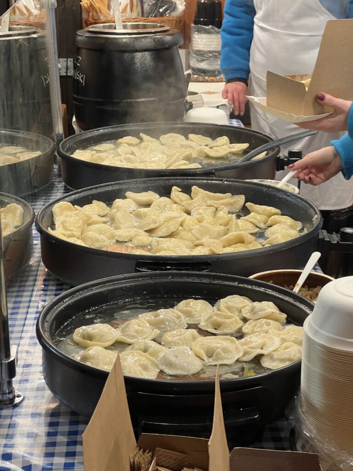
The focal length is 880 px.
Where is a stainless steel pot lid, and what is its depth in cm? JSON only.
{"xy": [128, 29], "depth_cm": 236.2}
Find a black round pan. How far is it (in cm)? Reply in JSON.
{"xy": [238, 262], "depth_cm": 145.4}
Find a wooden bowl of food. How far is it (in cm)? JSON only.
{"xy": [292, 279], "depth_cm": 145.9}
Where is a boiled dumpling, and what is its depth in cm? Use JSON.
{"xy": [217, 350], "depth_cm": 129.8}
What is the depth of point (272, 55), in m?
2.589
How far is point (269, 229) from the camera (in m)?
1.665
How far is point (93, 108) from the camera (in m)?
2.222
